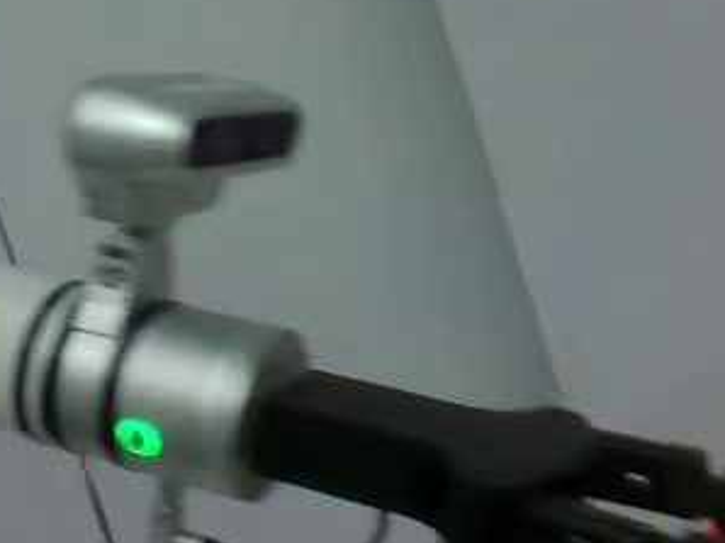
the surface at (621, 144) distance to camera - 77.6 cm
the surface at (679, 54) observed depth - 72.2 cm
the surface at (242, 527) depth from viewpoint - 87.6 cm
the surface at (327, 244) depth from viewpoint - 87.3 cm
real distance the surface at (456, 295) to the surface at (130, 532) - 23.8 cm
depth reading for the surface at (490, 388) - 91.6 cm
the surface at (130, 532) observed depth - 85.5 cm
